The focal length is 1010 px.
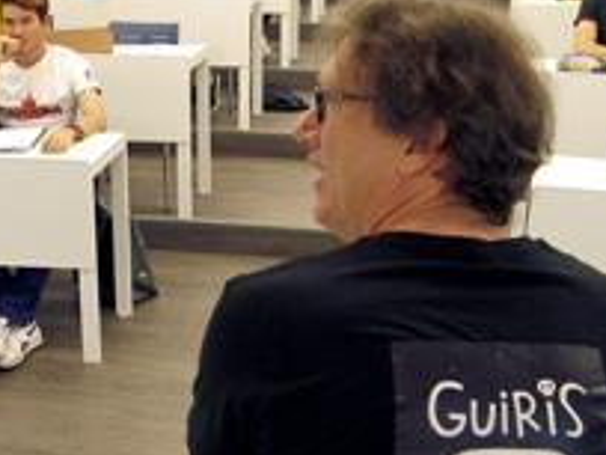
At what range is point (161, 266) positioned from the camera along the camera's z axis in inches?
167

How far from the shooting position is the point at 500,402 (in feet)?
2.63

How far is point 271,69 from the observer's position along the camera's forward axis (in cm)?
632

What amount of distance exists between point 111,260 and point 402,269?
310 cm

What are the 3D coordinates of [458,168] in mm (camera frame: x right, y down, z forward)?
(134, -52, 881)

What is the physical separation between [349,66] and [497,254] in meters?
0.21

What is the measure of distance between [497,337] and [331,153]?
9.3 inches

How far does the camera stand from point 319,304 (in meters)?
0.81

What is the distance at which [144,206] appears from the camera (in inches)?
184

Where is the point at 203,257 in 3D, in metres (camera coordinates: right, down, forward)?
(-0.44, 0.13, 4.36)

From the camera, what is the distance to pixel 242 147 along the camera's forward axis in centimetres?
540

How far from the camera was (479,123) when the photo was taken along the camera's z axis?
0.87 metres

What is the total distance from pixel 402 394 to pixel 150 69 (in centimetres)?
365

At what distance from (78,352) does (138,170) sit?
188 centimetres

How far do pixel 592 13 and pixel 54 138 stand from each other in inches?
94.8

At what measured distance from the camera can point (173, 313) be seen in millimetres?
3794

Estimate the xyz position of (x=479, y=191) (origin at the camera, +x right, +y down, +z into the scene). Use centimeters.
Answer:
(15, -3, 89)

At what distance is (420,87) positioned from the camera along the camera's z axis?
2.87ft
